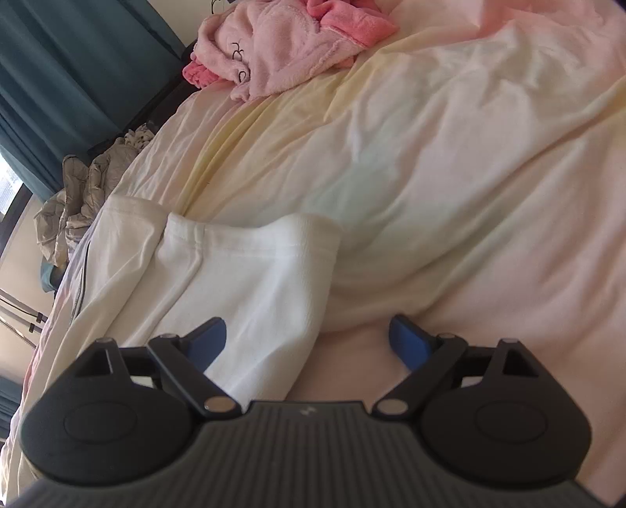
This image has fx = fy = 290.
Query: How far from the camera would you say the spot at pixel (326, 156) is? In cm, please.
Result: Depth: 25.1 cm.
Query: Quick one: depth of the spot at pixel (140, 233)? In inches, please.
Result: Looks like 11.7 in.
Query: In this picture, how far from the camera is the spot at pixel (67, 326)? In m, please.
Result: Roughly 0.366 m from the viewpoint.
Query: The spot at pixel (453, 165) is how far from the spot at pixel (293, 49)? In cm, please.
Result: About 30.6 cm, straight-line.
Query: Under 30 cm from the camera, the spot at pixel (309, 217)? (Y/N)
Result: Y
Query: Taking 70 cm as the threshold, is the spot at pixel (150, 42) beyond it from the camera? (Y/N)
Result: Y
